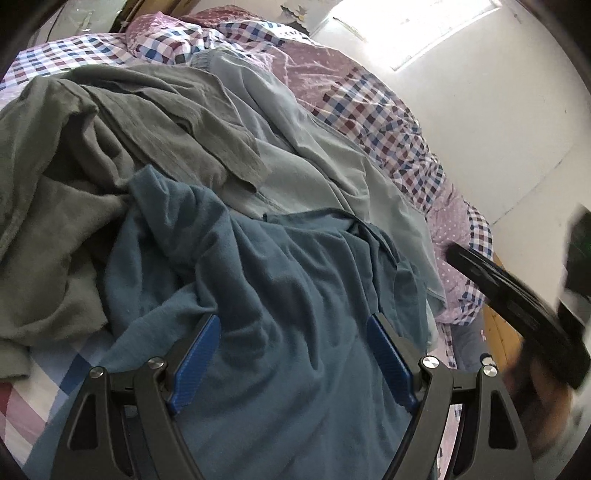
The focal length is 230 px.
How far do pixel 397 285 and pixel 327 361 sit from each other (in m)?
0.254

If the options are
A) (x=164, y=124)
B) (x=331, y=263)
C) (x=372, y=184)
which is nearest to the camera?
(x=164, y=124)

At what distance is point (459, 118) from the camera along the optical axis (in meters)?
0.790

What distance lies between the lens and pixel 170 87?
0.163 m

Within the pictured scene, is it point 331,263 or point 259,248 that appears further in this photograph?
point 331,263

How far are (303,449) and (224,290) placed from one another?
4.65 inches

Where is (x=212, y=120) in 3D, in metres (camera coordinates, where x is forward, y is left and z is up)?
(0.196, 0.082, 0.141)

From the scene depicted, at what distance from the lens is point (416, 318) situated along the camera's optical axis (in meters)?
0.344

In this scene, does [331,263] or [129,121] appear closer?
[129,121]

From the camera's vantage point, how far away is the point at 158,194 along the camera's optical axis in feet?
0.352

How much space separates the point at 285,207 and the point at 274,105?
21.3 centimetres

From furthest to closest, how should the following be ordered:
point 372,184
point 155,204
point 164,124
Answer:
1. point 372,184
2. point 164,124
3. point 155,204

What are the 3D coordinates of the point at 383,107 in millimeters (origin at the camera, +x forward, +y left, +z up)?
(549, -283, 458)

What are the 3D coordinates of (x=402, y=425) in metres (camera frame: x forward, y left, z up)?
(0.204, -0.142, -0.214)

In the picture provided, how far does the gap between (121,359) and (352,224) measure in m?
0.311

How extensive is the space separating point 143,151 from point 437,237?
2.816 feet

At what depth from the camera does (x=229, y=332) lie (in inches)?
5.14

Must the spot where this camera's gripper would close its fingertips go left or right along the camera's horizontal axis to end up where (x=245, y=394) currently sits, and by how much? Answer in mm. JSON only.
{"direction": "left", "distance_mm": 28}

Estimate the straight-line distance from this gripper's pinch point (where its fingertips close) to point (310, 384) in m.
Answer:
0.057

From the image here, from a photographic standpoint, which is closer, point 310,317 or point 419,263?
point 310,317

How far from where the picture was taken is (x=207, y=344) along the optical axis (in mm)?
93

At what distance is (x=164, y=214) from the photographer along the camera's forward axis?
11.1cm

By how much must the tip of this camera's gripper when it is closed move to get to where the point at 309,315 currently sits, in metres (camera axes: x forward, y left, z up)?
(0.042, -0.015, -0.011)

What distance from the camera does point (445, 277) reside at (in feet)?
2.109

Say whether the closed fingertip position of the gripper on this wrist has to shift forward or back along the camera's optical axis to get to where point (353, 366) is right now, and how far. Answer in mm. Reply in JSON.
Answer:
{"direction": "forward", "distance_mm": 62}

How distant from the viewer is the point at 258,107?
0.345 m

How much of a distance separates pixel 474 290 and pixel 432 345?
43.9cm
